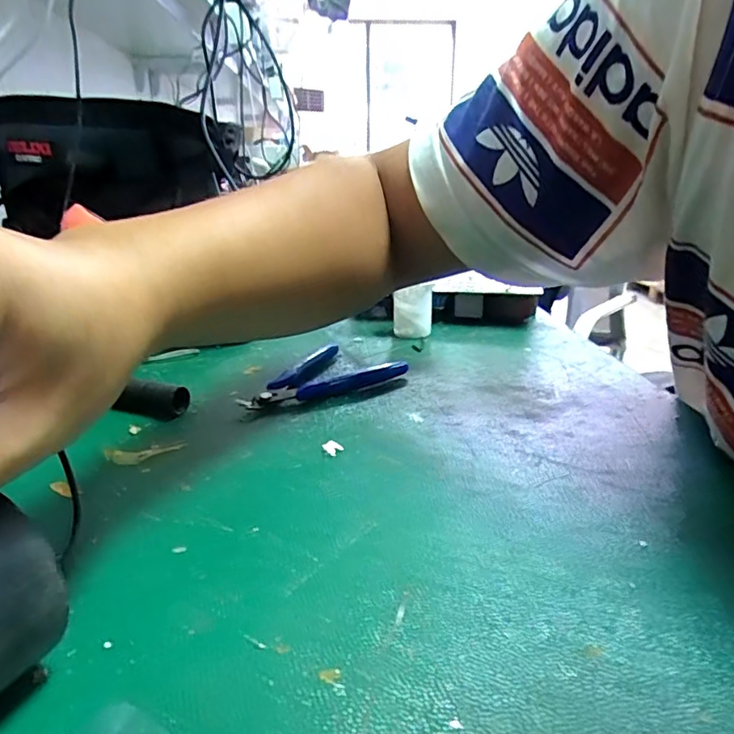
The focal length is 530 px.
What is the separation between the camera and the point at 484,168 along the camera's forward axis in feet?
0.936

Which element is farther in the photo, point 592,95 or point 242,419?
point 242,419

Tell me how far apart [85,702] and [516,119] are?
30.1 cm

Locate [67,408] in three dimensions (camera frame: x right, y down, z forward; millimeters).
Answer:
(-80, 11, 142)

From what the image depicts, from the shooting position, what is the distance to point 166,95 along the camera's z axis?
218.3 cm

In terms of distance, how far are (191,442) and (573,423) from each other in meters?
0.231

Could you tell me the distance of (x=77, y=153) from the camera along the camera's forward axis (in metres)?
0.631

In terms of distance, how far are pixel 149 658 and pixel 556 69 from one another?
0.302m

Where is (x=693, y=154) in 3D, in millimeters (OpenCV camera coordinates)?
(141, -91, 228)

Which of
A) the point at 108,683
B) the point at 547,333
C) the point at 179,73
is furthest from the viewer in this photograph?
the point at 179,73

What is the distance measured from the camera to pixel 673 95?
0.223m

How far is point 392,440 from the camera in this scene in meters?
0.310

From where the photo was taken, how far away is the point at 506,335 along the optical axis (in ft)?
1.668

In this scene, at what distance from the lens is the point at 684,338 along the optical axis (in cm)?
31.3

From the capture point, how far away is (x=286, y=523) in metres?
0.240

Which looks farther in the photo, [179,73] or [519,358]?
[179,73]

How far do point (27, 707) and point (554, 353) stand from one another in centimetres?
40.9

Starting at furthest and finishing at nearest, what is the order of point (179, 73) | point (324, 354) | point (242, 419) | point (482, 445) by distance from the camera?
point (179, 73) → point (324, 354) → point (242, 419) → point (482, 445)

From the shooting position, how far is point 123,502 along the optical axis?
0.258m

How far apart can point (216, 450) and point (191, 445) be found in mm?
16

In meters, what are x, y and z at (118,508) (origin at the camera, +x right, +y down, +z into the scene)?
(-0.119, 0.067, 0.253)

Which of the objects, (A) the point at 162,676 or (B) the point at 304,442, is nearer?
(A) the point at 162,676

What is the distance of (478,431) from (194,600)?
185mm
